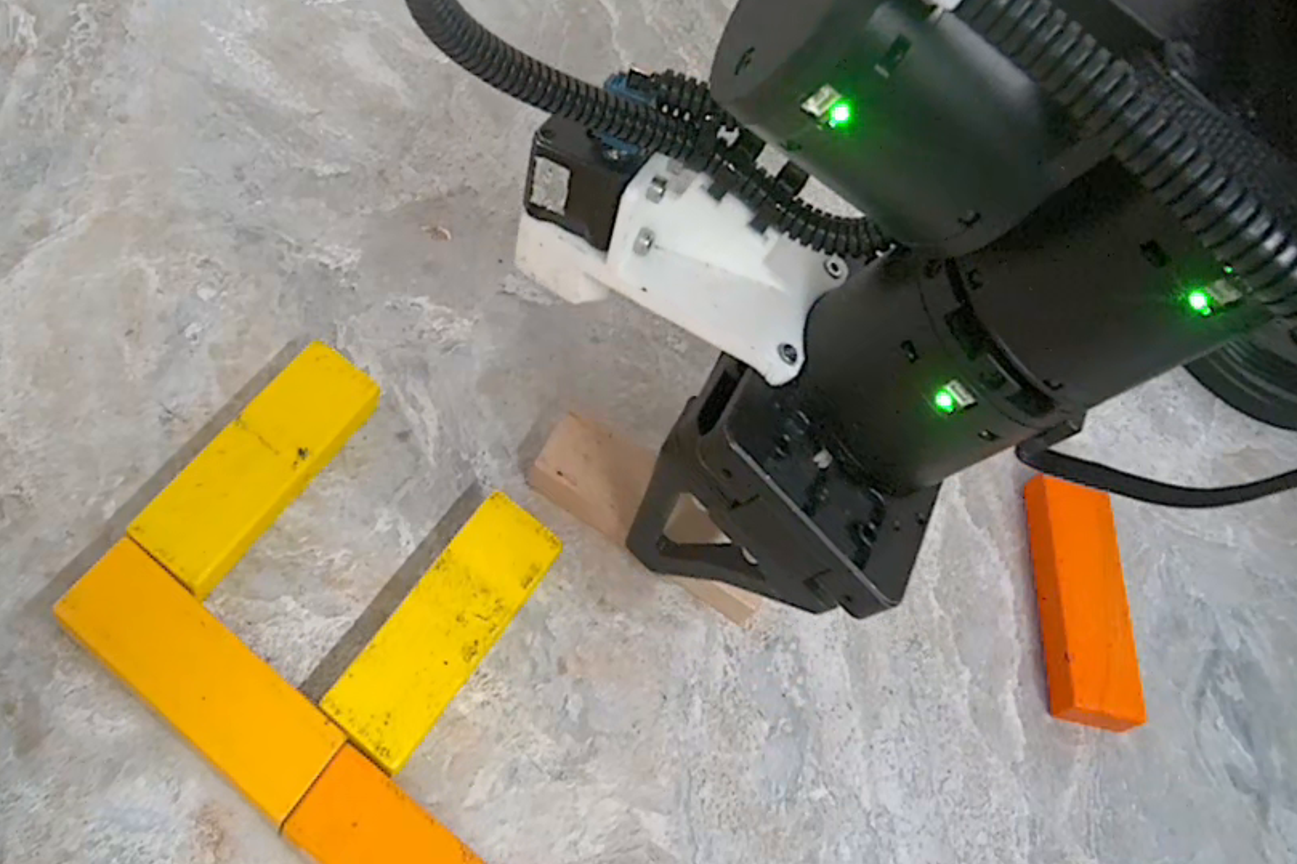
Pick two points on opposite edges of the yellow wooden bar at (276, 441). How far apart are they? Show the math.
Actual size ≈ 8.6 cm
Opposite edges: (164, 566), (349, 362)
Apparent size = sqrt((349 - 164)^2 + (566 - 362)^2) = 275 px
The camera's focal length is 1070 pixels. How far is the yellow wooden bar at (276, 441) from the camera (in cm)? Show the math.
Depth = focal length * actual size / apparent size = 1070 * 8.6 / 275 = 33.5 cm
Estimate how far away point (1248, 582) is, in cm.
43.2
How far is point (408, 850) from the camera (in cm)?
30.4
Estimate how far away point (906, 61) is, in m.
0.192
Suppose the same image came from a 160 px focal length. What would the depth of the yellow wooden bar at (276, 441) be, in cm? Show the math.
Depth = focal length * actual size / apparent size = 160 * 8.6 / 275 = 5.0 cm
